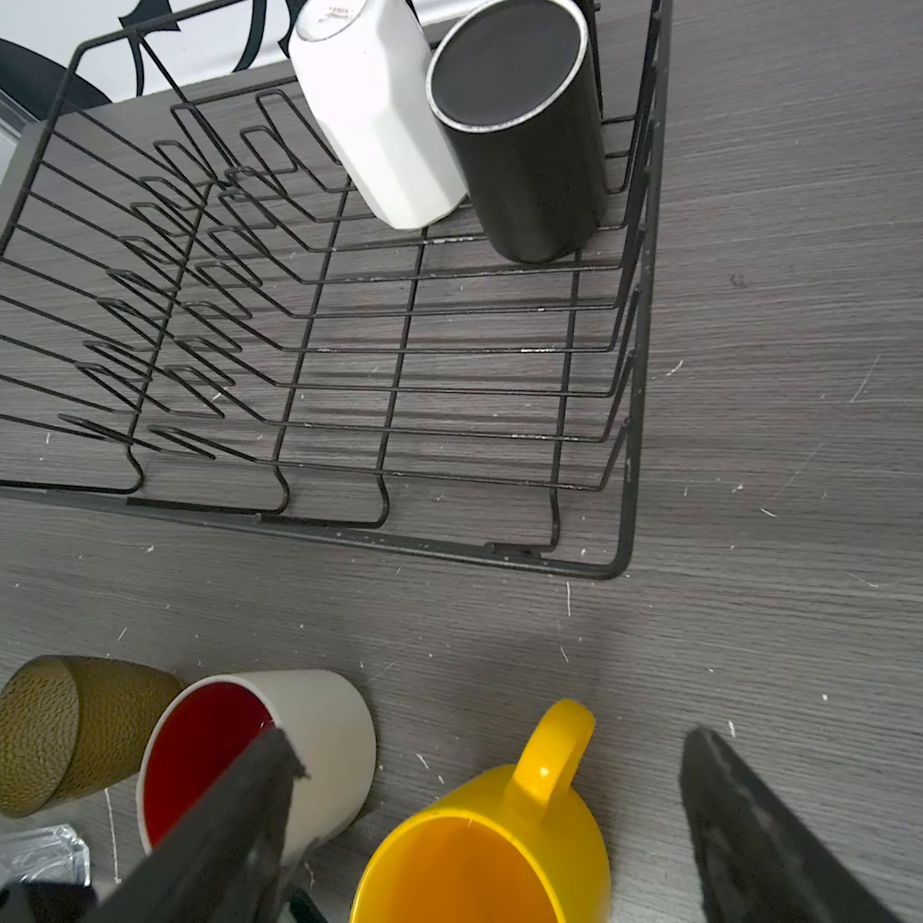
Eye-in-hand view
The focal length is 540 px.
To shift a digital zoom from framing the white mug seen at (360, 54) to framing the yellow ceramic mug seen at (516, 840), which horizontal direction must the view pan in the image, right or left?
right

If the arm picks up objects in order from the right of the image to the left, which does it grab first, the white mug seen at (360, 54) or the black mug seen at (510, 71)?
the black mug

